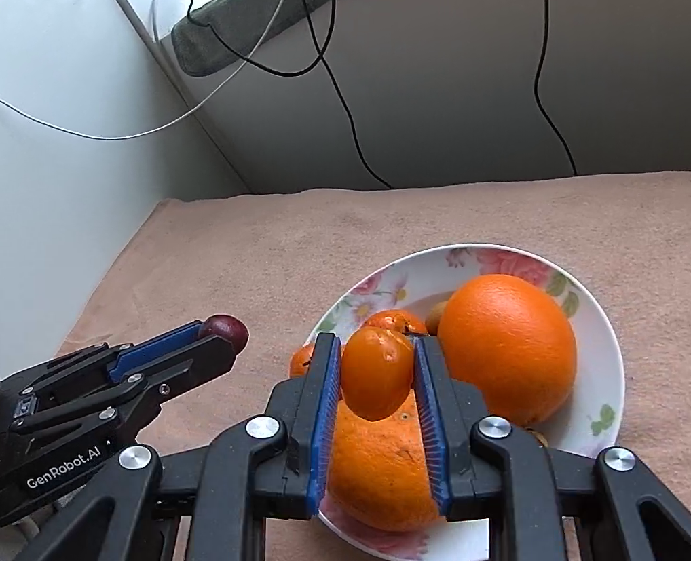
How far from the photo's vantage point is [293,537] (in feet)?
0.677

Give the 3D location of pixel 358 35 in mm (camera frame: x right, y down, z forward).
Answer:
(11, -249, 375)

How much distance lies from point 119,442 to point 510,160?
0.445 meters

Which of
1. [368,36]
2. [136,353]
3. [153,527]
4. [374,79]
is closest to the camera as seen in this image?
[153,527]

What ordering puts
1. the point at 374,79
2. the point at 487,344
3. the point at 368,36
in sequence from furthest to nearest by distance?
the point at 374,79, the point at 368,36, the point at 487,344

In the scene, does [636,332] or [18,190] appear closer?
[636,332]

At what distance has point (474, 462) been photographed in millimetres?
76

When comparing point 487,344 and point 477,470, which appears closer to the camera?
point 477,470

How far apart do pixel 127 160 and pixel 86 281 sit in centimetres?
17.2

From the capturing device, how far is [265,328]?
32.1cm

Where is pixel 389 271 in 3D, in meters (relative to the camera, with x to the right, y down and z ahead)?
(0.027, -0.005, 0.259)

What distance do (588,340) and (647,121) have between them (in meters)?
0.294

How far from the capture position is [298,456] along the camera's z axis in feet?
0.258

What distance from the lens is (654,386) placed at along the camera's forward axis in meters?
0.169

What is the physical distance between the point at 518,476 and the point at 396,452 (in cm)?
9.3

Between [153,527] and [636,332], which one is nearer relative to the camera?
[153,527]

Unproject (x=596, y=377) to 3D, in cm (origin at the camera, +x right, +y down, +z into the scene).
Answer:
(11.7, 4.9, 16.8)

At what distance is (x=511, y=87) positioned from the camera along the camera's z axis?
1.172 feet

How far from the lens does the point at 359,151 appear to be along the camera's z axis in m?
0.503

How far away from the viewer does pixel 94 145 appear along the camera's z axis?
0.453 m

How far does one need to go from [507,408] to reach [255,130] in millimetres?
516

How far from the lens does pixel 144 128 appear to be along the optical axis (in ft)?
1.693

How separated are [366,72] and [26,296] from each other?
473mm
